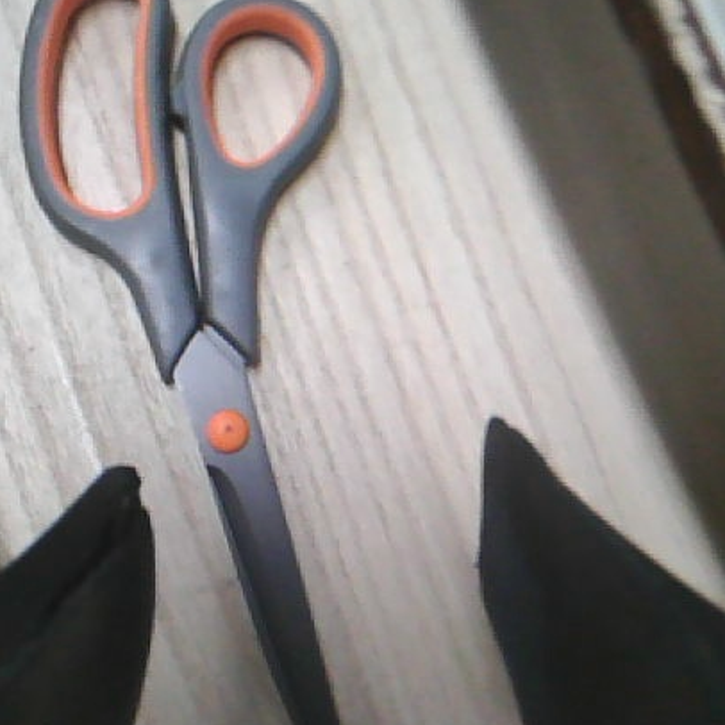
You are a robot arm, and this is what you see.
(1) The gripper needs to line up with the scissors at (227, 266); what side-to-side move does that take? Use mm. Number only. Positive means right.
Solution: -22
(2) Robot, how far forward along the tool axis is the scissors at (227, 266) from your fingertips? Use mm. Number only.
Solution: 93
